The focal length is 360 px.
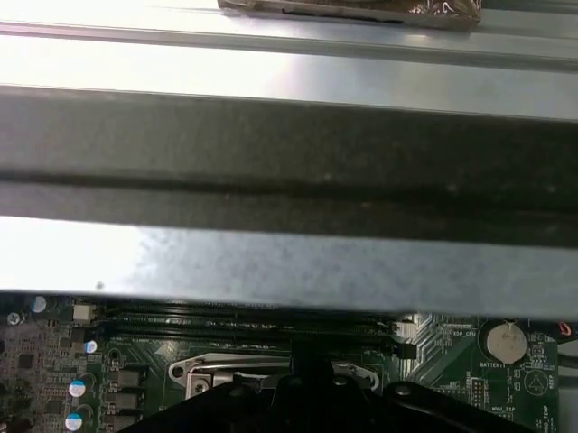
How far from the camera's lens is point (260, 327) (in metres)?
0.176

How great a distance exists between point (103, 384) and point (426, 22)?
271mm

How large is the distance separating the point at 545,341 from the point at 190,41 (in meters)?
0.258

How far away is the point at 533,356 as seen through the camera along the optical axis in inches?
7.04

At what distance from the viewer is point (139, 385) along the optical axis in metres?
0.170

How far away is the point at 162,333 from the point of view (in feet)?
0.576

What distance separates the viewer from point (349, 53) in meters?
0.219

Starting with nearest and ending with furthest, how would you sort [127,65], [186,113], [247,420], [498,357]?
[186,113]
[247,420]
[498,357]
[127,65]

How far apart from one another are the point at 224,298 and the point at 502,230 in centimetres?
2.6

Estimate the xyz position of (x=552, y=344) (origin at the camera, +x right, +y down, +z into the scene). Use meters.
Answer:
(0.135, 0.063, 0.180)

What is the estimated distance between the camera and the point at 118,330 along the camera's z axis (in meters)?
0.174

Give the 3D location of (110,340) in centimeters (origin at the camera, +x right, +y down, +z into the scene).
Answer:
(-8.7, 5.9, 17.5)

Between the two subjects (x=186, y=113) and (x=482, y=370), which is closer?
(x=186, y=113)

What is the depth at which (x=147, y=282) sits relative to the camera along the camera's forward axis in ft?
0.105

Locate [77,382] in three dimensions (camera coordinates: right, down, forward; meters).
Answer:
(-0.097, 0.075, 0.165)

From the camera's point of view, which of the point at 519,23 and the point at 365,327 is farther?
the point at 519,23

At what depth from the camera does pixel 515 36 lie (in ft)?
0.733

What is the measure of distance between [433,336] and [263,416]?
11.7 centimetres

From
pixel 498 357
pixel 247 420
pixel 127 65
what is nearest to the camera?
pixel 247 420

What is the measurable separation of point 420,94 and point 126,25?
184 mm

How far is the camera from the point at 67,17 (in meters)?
0.215

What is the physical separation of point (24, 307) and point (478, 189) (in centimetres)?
21.0

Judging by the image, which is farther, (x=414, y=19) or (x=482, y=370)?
(x=414, y=19)
